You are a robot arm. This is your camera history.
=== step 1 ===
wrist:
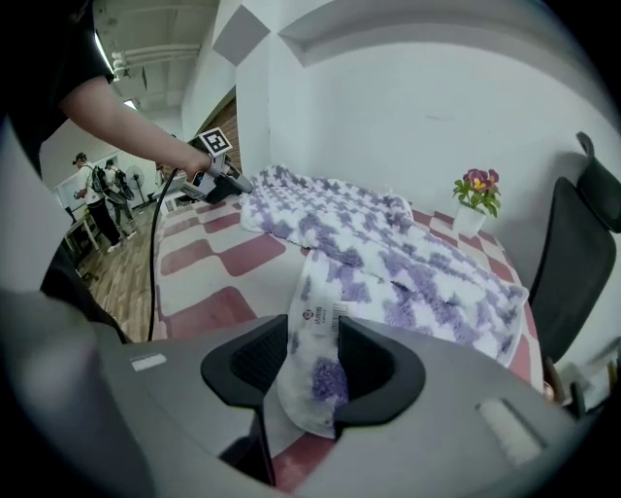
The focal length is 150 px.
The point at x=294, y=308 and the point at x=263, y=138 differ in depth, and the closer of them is the point at x=294, y=308.
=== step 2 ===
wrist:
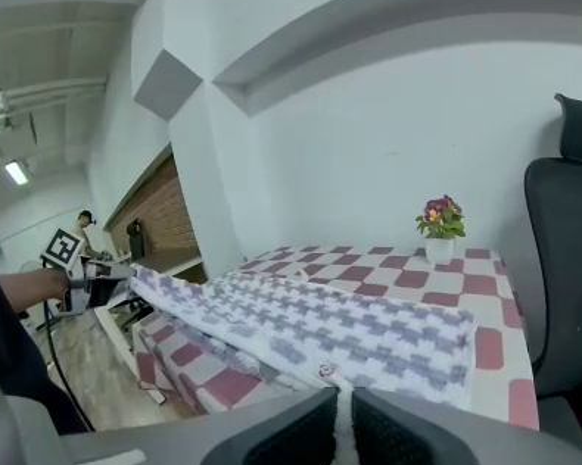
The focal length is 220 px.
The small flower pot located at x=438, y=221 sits 412 millimetres from the camera.
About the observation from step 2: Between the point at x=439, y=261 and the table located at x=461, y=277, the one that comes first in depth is the table located at x=461, y=277.
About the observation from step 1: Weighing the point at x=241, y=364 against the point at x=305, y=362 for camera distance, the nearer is the point at x=241, y=364.
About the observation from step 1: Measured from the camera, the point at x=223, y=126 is 1303 millimetres away.
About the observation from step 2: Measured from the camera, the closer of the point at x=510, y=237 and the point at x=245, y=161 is the point at x=510, y=237.
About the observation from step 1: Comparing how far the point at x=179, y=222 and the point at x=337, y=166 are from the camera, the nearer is the point at x=179, y=222.
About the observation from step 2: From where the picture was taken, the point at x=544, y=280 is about 254 millimetres away.
